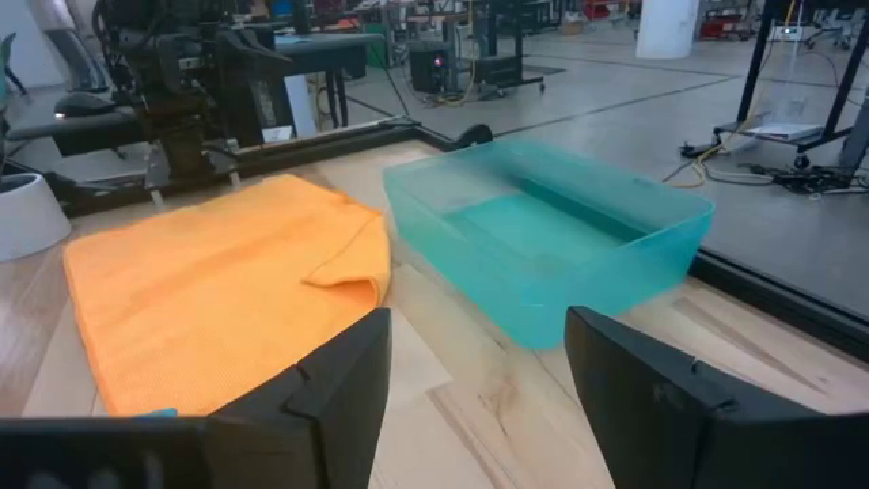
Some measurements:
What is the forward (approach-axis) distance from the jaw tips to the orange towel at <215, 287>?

about 26.6 cm

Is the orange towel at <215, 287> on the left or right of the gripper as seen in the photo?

left

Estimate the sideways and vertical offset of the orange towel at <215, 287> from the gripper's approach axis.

21.4 cm to the left; 12.1 cm down

